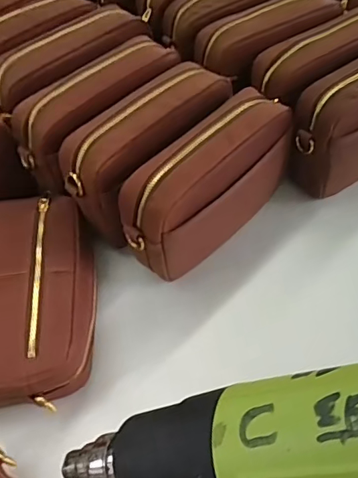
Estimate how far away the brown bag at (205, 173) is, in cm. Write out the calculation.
Edges: (126, 239), (292, 111)
Physical size ≈ 20.5 cm
Apparent size = sqrt((292 - 126)^2 + (239 - 111)^2) = 210 px
Focal length ≈ 490 px
Depth = focal length * physical size / apparent size = 490 * 20.5 / 210 = 47.8 cm
